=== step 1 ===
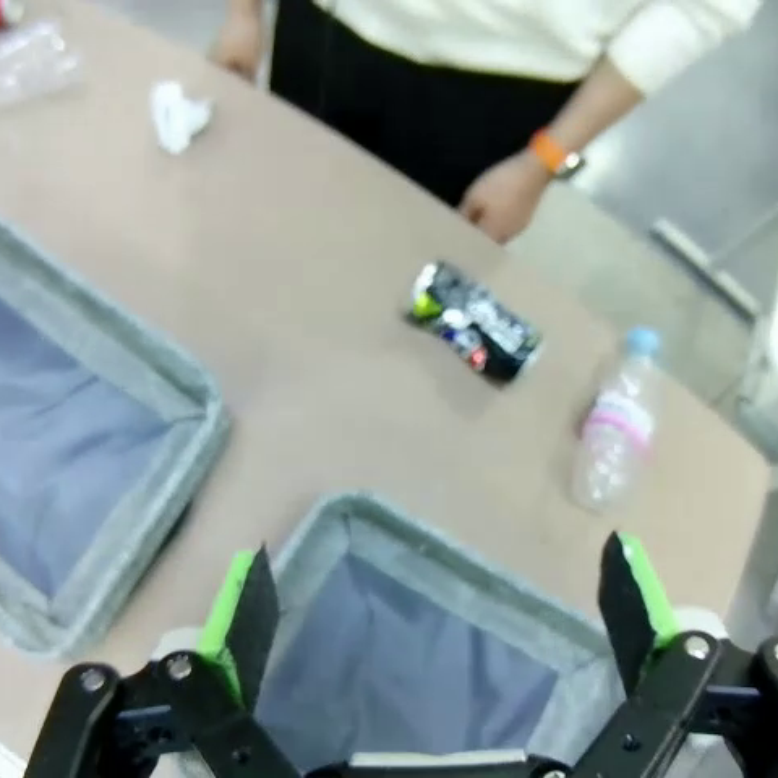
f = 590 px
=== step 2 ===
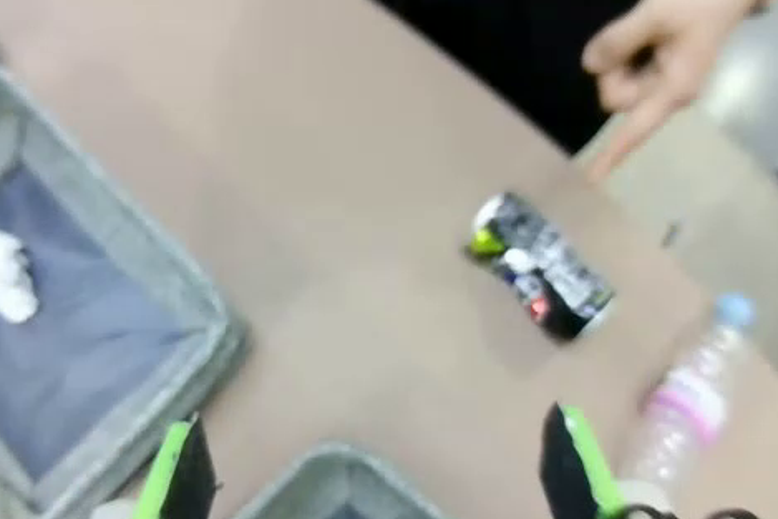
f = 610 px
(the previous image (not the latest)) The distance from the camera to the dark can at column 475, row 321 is 465 millimeters.
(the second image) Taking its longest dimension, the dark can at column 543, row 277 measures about 108 millimeters.
